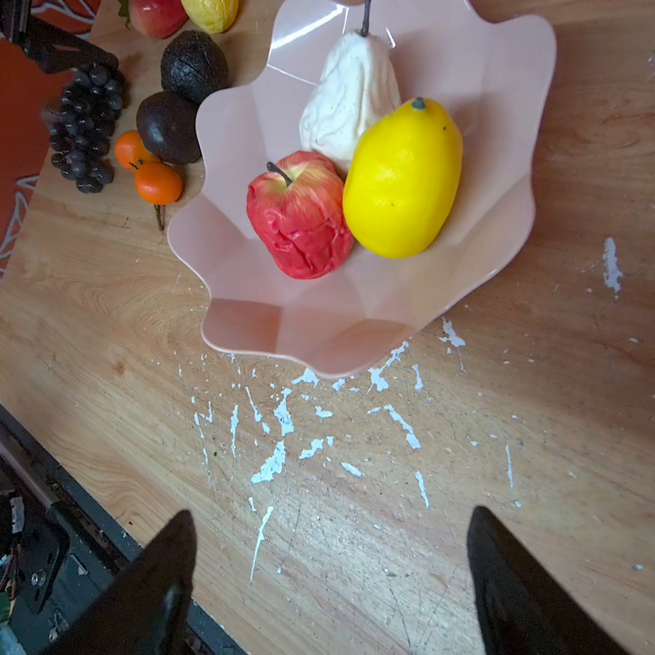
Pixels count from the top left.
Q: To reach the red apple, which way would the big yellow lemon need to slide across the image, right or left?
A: left
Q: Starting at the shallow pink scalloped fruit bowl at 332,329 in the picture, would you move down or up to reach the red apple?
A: up
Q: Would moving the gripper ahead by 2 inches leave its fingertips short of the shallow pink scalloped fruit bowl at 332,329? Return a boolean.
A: True
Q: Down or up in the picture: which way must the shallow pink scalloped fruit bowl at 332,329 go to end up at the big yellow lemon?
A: up
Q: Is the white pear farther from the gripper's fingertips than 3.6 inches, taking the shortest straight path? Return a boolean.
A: True
